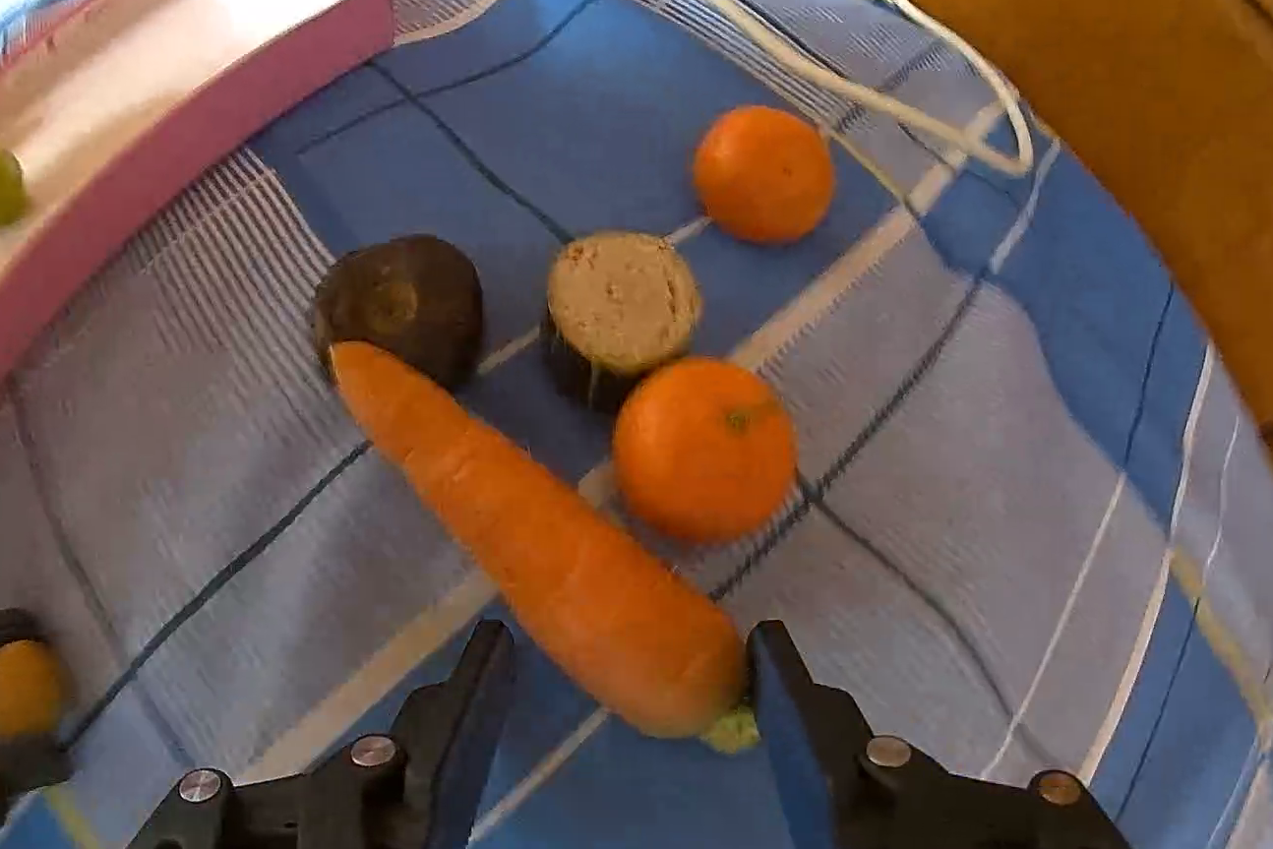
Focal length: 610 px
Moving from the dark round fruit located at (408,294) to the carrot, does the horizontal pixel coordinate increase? yes
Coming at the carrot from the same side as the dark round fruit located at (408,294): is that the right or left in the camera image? left
